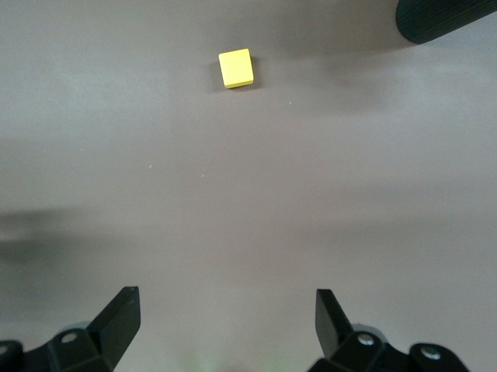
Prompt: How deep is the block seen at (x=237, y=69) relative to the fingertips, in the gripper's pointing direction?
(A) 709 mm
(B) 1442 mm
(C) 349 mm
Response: C

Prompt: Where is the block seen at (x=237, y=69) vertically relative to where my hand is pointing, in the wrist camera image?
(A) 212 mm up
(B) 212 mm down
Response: A

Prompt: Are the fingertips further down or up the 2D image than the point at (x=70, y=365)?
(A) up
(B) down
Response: A

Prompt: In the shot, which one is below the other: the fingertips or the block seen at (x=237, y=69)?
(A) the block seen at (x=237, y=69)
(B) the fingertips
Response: B

